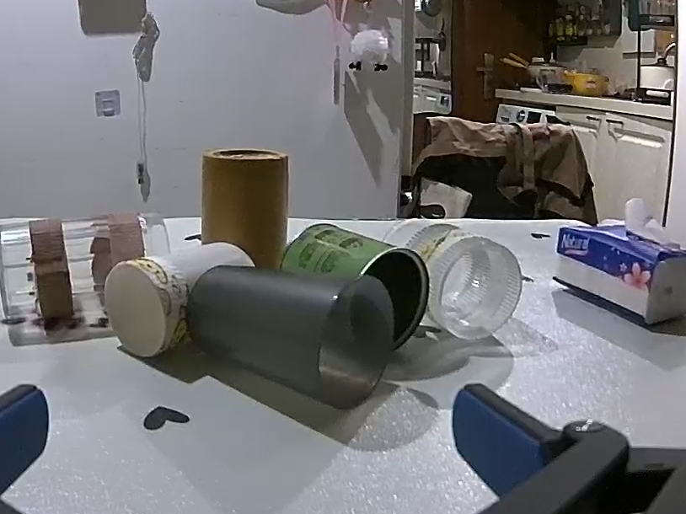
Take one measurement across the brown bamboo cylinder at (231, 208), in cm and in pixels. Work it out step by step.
True size ≈ 7.0 cm
Edges: (201, 207), (288, 210)
Apparent size = √((288 − 201)² + (210 − 207)²) = 87 px
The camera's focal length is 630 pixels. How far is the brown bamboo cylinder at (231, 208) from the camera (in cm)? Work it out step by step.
Distance from the camera = focal length × true size ÷ apparent size = 630 × 7.0 ÷ 87 = 50.7 cm
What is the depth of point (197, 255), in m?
0.438
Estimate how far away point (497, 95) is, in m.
3.351
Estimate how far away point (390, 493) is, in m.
0.272
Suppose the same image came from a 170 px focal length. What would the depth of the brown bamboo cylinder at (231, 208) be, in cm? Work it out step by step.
Distance from the camera = focal length × true size ÷ apparent size = 170 × 7.0 ÷ 87 = 13.7 cm
